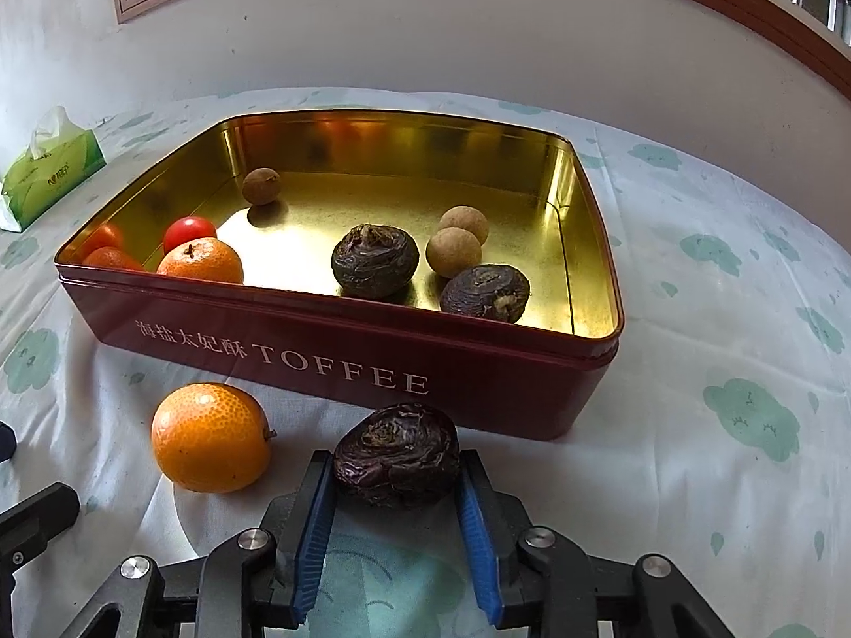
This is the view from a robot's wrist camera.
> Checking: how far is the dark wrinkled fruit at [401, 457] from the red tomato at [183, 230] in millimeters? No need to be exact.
161
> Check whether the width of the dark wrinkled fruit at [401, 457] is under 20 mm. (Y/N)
N.
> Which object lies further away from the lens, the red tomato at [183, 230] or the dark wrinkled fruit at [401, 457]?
red tomato
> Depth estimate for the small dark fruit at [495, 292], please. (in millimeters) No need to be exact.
146
